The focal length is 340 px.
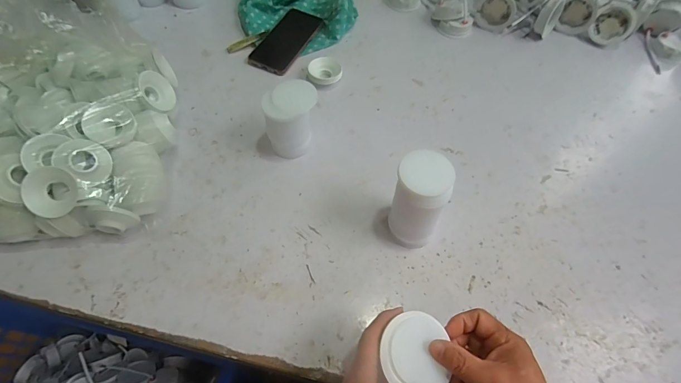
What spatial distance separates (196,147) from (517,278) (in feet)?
1.562

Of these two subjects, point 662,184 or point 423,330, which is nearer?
point 423,330

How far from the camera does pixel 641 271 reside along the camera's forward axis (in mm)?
429

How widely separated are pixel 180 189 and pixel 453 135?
1.349 feet

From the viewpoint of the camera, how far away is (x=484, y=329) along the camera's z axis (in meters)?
0.320

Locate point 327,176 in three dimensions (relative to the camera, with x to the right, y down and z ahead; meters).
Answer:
(-0.019, -0.022, 0.492)

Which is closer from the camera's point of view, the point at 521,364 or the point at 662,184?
the point at 521,364

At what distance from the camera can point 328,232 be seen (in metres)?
0.447

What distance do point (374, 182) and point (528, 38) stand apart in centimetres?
47.0

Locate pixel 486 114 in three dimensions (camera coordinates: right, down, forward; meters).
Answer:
(0.241, -0.127, 0.562)

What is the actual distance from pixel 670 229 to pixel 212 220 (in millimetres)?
612

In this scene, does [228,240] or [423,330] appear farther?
[228,240]

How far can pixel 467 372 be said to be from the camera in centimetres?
28.8

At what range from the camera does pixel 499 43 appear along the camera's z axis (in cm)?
66.8

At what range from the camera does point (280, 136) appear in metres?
0.477

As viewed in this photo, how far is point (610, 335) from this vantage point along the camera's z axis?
38.8 centimetres

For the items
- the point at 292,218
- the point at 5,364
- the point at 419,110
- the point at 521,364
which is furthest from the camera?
the point at 5,364

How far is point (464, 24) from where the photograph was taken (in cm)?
65.8

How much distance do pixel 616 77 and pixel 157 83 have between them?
2.554ft

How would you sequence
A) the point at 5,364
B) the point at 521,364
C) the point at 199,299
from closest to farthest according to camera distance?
the point at 521,364 < the point at 199,299 < the point at 5,364

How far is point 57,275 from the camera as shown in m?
0.406

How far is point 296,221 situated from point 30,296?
1.042 ft

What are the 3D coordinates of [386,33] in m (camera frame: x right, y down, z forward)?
(0.089, -0.309, 0.664)
